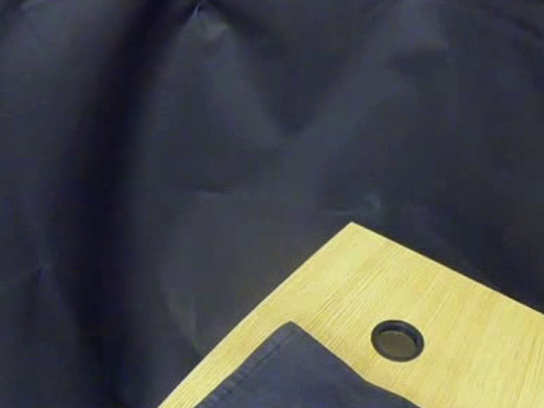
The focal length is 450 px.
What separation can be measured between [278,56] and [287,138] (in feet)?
0.466

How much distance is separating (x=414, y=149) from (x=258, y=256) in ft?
1.150

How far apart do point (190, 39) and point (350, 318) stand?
49.7cm

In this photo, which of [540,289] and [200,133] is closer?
[540,289]

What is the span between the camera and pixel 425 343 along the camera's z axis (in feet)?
1.383

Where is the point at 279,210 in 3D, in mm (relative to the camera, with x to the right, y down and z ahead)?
(13, 12, 729)

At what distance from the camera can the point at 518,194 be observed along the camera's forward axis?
44.8 cm

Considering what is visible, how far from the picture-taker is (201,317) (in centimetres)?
82.3

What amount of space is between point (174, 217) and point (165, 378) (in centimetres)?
41.4

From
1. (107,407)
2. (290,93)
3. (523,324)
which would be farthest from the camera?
(107,407)

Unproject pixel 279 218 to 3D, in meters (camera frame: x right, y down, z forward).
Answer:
(0.013, 0.027, 0.736)

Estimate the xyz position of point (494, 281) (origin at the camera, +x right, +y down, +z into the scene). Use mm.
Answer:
(287, 110, 513)

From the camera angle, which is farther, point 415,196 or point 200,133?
point 200,133

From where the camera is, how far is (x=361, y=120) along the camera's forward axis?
0.585m

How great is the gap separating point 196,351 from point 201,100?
21.36 inches

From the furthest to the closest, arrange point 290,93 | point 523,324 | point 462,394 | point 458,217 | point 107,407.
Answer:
point 107,407
point 290,93
point 458,217
point 523,324
point 462,394

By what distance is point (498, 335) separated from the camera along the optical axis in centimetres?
42.6

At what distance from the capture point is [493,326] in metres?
0.438

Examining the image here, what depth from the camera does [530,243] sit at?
45.4cm

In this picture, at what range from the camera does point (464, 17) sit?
429 mm

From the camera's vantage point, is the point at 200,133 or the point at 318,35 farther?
the point at 200,133

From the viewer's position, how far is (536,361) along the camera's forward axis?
1.267 feet

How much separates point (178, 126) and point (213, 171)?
4.06 inches
